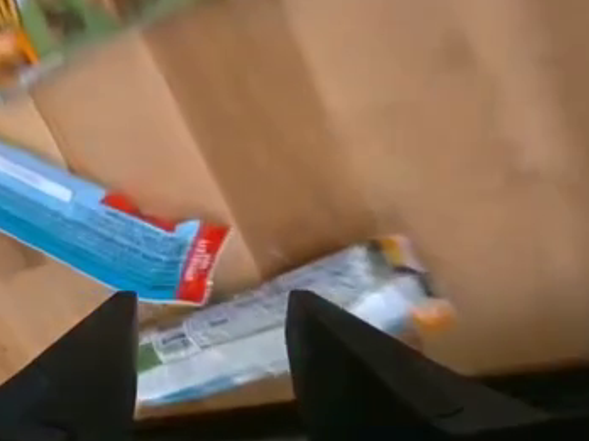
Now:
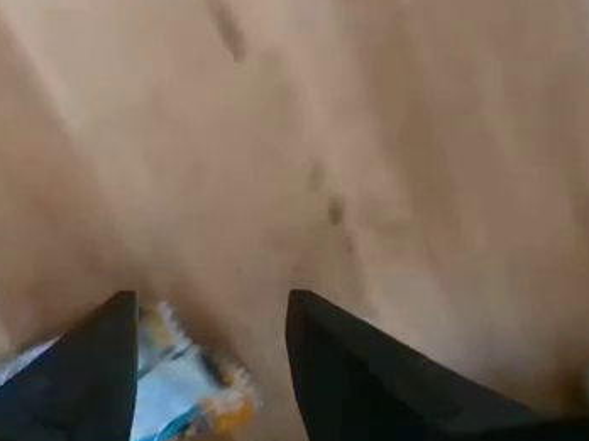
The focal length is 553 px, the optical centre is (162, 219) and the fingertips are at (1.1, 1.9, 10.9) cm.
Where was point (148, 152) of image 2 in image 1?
[389, 136]
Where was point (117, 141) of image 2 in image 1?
[368, 128]
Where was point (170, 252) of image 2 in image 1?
[394, 205]
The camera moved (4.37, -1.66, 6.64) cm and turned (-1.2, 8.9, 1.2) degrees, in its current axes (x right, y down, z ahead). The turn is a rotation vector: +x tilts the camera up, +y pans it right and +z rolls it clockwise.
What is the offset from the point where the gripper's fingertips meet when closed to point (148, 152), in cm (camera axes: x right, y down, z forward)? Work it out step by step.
Same point in image 1: (389, 136)
Lens distortion: small
Corrected for the turn = (389, 136) rotated by (1.2, -8.9, -1.2) degrees = (293, 125)
Disparity in x = 293 - 148 = 145 px
Pixels from centre = 293 - 162 = 131 px
Depth = (focal length * move right - pixels from centre * move ahead) / disparity = (553 * 4.37 - 131 * 6.64) / 145 = (2416.61 - 869.84) / 145 = 1546.77 / 145 = 10.7 cm
Right of the camera = (x - centre x) * depth / focal length = (148 - 162) * 10.7 / 553 = -0.3 cm
Down from the camera = (y - centre y) * depth / focal length = (152 - 219) * 10.7 / 553 = -1.3 cm
From the fingertips = (right, down, depth) - fingertips = (-0.3, -1.3, 10.7) - (1.1, 1.9, 10.9) = (-1.4, -3.2, -0.2) cm
Between the fingers? no
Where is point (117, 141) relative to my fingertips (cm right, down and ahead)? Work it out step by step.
Same point in image 1: (368, 128)
Lens distortion: small
Corrected for the turn = (368, 128) rotated by (1.2, -8.9, -1.2) degrees = (273, 117)
Disparity in x = 273 - 117 = 156 px
Pixels from centre = 273 - 162 = 111 px
Depth = (focal length * move right - pixels from centre * move ahead) / disparity = (553 * 4.37 - 111 * 6.64) / 156 = (2416.61 - 737.04) / 156 = 1679.57 / 156 = 10.8 cm
Right of the camera = (x - centre x) * depth / focal length = (117 - 162) * 10.8 / 553 = -0.9 cm
Down from the camera = (y - centre y) * depth / focal length = (141 - 219) * 10.8 / 553 = -1.5 cm
From the fingertips = (right, down, depth) - fingertips = (-0.9, -1.5, 10.8) - (1.1, 1.9, 10.9) = (-2.0, -3.4, -0.1) cm
Between the fingers? no
